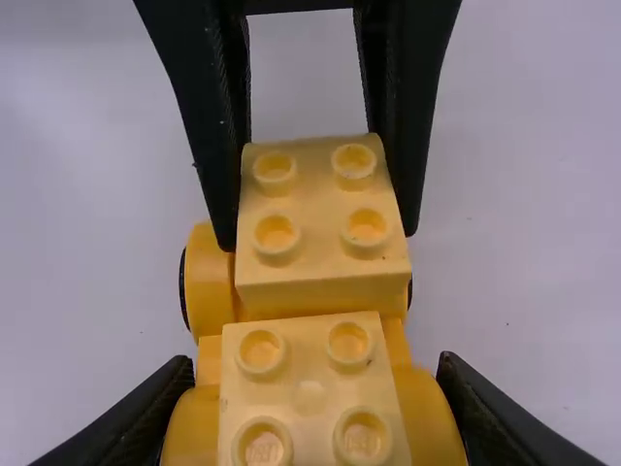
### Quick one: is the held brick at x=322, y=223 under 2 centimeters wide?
nope

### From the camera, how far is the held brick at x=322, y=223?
7.9 centimeters

